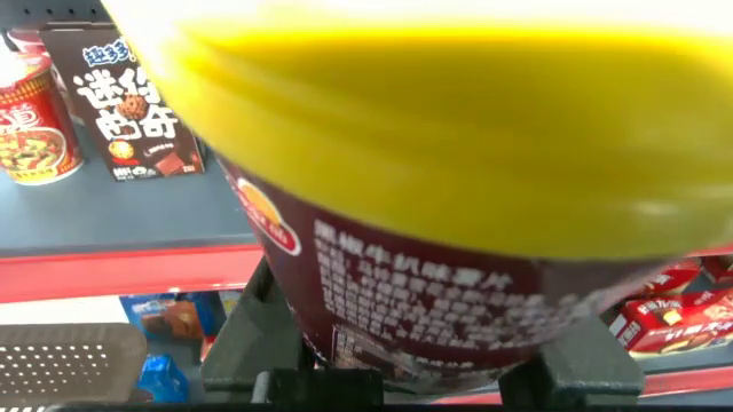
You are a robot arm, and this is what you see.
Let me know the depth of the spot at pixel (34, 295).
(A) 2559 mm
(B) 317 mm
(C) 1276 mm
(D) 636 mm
B
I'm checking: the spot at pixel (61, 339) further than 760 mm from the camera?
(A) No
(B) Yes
A
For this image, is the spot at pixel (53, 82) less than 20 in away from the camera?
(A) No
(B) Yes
B
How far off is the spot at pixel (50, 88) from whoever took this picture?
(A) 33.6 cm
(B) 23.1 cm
A
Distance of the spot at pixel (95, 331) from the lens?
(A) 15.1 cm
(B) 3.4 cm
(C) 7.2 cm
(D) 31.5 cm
D
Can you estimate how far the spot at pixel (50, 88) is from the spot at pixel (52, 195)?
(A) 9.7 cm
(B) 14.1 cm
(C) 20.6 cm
A
